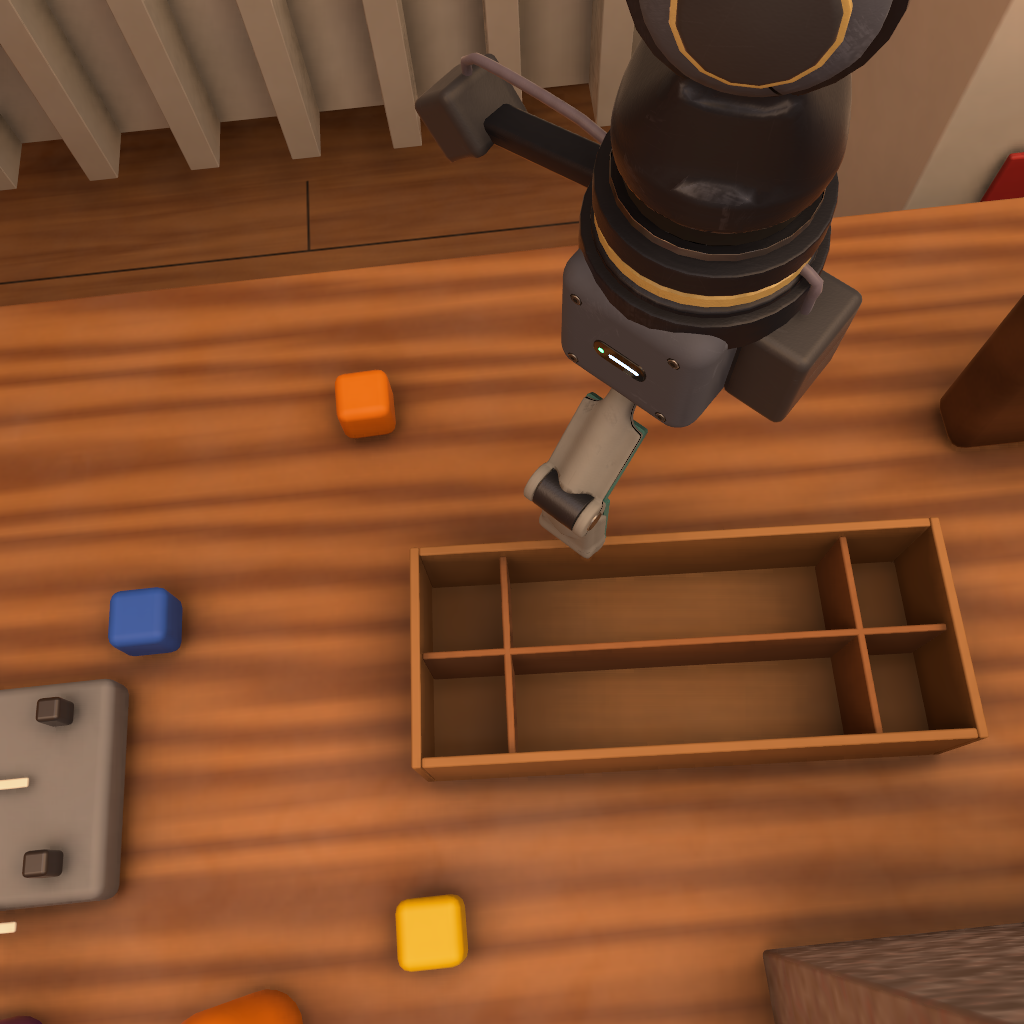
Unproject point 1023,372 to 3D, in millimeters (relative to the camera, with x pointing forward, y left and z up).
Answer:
(387, -209, 57)

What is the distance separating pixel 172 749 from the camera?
16.48 inches

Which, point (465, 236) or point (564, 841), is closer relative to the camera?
point (564, 841)

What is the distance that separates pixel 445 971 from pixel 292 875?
75mm

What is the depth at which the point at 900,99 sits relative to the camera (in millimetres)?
641

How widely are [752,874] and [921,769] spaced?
0.282 feet

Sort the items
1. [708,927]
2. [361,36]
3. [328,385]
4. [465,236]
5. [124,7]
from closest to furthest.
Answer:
[708,927]
[328,385]
[124,7]
[361,36]
[465,236]

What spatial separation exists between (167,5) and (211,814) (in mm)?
1085

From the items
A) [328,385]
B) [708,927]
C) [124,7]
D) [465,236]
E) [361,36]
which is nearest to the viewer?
[708,927]

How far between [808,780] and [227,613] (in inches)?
10.61

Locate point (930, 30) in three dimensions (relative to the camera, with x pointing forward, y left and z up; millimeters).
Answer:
(590, -261, 300)

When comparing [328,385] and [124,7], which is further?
[124,7]

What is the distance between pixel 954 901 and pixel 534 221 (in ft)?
3.867

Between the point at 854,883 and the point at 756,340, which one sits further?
the point at 854,883

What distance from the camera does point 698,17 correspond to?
0.563 feet

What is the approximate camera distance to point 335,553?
0.450 metres

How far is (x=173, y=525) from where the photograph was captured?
45.8 centimetres

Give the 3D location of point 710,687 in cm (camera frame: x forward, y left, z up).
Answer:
(41.5, -8.7, -7.7)

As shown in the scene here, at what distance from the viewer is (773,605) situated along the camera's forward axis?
428mm

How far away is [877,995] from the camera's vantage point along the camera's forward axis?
0.246 meters

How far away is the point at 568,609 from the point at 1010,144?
43.9 cm

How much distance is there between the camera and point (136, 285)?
4.534 ft

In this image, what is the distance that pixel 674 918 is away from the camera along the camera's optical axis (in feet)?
1.265
